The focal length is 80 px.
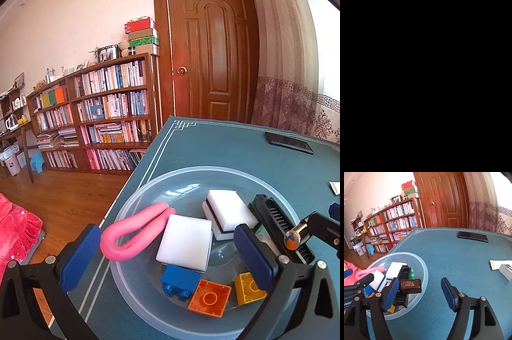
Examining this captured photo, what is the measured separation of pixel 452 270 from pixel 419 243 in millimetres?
218

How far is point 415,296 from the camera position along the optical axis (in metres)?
0.134

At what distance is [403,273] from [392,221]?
5.025 ft

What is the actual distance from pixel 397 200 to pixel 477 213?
4.276ft

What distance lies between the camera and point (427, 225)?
1379 mm

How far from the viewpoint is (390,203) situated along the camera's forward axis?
1223mm

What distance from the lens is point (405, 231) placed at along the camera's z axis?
4.663 feet

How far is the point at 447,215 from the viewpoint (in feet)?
3.783

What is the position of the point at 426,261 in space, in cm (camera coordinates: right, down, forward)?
(-0.4, 1.8, 26.6)

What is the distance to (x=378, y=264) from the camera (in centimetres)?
24.9

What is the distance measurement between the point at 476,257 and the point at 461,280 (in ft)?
0.374

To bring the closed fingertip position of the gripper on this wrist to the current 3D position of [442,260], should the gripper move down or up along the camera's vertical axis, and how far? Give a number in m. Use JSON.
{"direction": "up", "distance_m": 0.025}

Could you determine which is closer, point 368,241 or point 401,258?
point 401,258

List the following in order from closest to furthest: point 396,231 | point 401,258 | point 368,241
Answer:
point 401,258 < point 396,231 < point 368,241

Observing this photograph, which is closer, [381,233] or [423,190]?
[423,190]

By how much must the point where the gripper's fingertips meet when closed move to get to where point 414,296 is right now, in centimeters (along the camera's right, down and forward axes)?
(-1.2, 3.8, 1.1)

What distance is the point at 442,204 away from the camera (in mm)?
1067

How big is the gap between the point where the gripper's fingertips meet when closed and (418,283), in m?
0.007

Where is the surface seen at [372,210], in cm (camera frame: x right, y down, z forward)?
(-131.9, -115.0, 135.4)

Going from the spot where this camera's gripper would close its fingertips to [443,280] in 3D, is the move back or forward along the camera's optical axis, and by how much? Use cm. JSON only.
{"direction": "back", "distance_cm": 2.3}

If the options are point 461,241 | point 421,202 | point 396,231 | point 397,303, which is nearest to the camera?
point 397,303

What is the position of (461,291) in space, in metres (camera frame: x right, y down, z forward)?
(0.080, 0.081, 0.160)

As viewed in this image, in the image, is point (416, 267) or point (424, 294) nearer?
point (424, 294)

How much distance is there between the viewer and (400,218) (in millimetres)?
1270

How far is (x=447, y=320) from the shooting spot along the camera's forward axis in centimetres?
11.5

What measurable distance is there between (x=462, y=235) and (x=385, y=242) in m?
1.781

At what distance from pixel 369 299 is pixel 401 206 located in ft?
4.797
